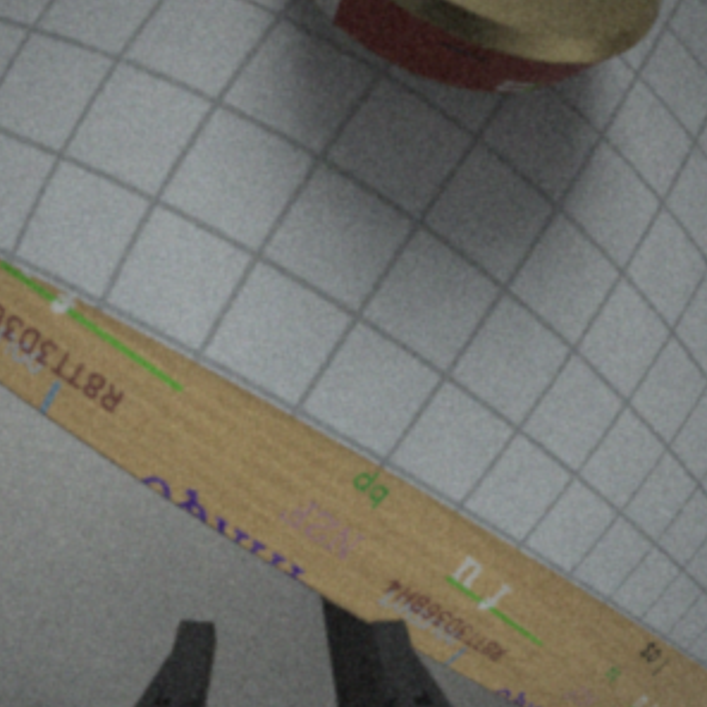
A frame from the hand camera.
Operator: I want to know how far the spot at pixel 531,622 is from the camera.
Robot: About 0.154 meters.
Operator: Need the closer of the spot at pixel 72,502 and the spot at pixel 452,240 to the camera.
Robot: The spot at pixel 452,240.
Operator: Find the distance between the spot at pixel 605,619 and the camera.
Robot: About 0.161 meters.
Operator: The spot at pixel 84,603 is how far from the camera?
Robot: About 0.862 meters.
